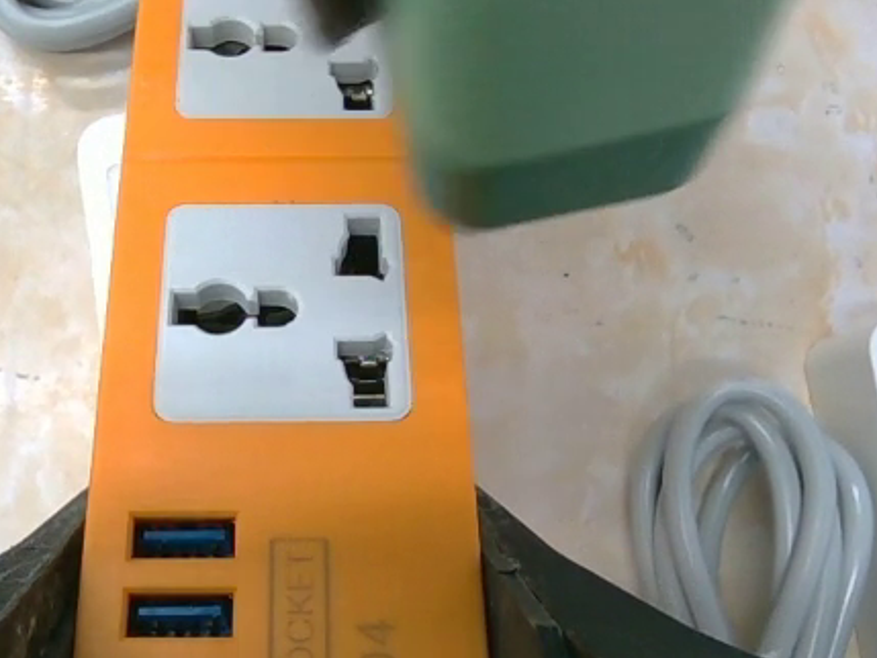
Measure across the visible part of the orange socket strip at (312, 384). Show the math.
Actual size: about 4.8 cm
Edge pixels: (101, 384), (467, 384)
Size in the image = 467 - 101 = 366 px
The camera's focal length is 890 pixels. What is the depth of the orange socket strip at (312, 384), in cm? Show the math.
Distance = focal length * actual size / size in the image = 890 * 4.8 / 366 = 11.7 cm
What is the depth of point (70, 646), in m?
0.10
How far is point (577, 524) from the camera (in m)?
0.24
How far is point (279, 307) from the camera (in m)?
0.12
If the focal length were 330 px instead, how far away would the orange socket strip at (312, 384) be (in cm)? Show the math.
Distance = focal length * actual size / size in the image = 330 * 4.8 / 366 = 4.3 cm
